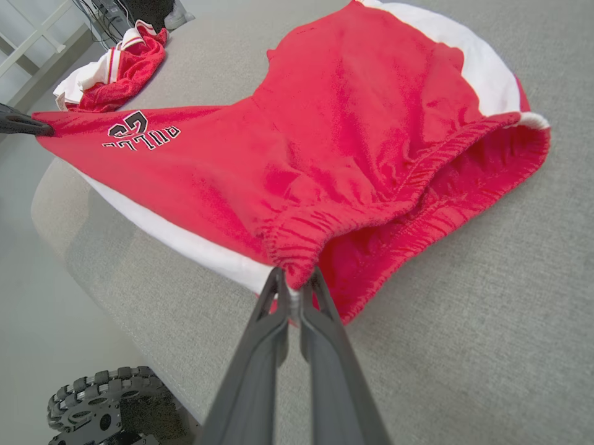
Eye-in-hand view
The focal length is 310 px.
Depth comparison of the spot at pixel (x=29, y=250) and the spot at pixel (x=86, y=205): the farther is the spot at pixel (x=29, y=250).
From the lens, the spot at pixel (x=454, y=74) is about 22.5 cm away.
Looking through the camera, the spot at pixel (x=556, y=412) is about 12.7 cm away.
In this image, the depth of the spot at pixel (x=377, y=317) is roughly 17.6 cm.
distance from the spot at pixel (x=62, y=29) to the spot at pixel (x=29, y=250) is roughly 145.7 cm
The spot at pixel (x=454, y=74) and the spot at pixel (x=86, y=205) sit about 41.5 cm from each other.
The Euclidean distance from the spot at pixel (x=377, y=317) to the spot at pixel (x=556, y=412) measures 9.0 cm.
The spot at pixel (x=62, y=29) sits 180.6 cm from the camera.
